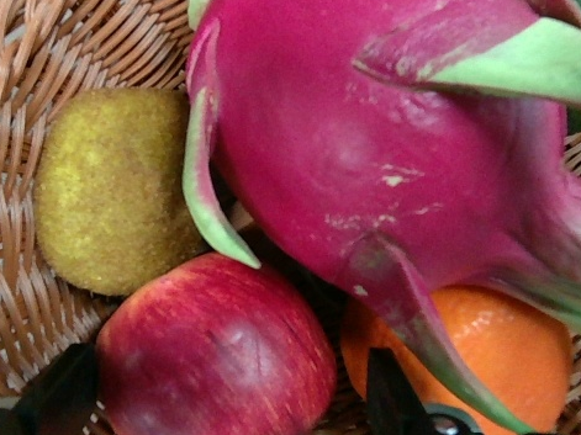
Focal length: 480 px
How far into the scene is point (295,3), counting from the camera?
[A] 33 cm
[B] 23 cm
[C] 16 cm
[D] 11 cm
[D] 11 cm

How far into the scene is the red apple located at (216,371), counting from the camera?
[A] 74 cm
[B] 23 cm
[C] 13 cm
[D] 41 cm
[C] 13 cm

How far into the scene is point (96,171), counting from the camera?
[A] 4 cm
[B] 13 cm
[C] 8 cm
[B] 13 cm

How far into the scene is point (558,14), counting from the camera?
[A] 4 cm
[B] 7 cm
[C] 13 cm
[C] 13 cm

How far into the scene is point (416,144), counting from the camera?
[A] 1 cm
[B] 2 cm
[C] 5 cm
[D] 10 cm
[D] 10 cm

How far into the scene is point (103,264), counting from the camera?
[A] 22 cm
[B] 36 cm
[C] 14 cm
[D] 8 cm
[C] 14 cm

